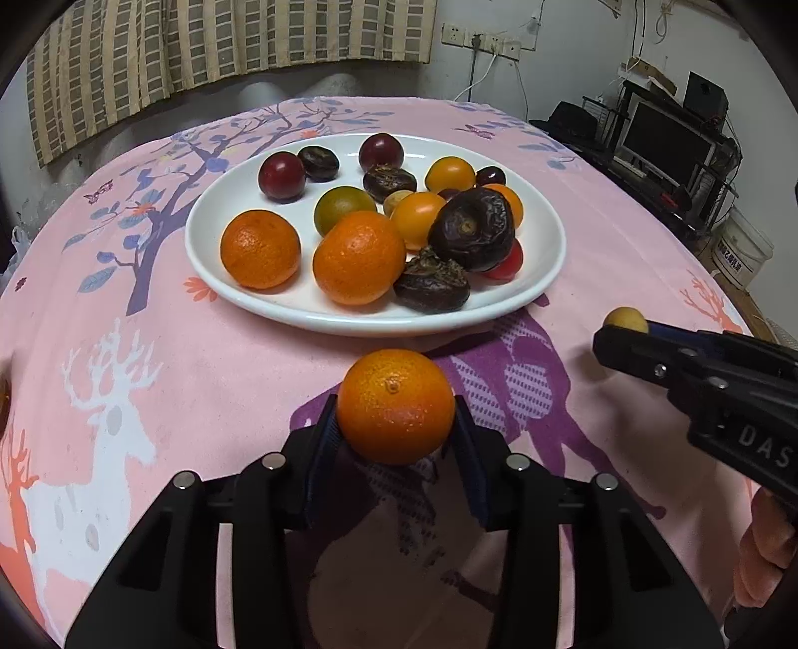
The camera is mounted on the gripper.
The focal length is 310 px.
Tell me how wide the orange near 394,395 is. [metres] Format: JSON
Answer: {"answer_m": 0.041}
I'm wondering how far the orange near 394,395 is from the white oval plate near 511,296. [metres] Format: JSON
Answer: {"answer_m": 0.074}
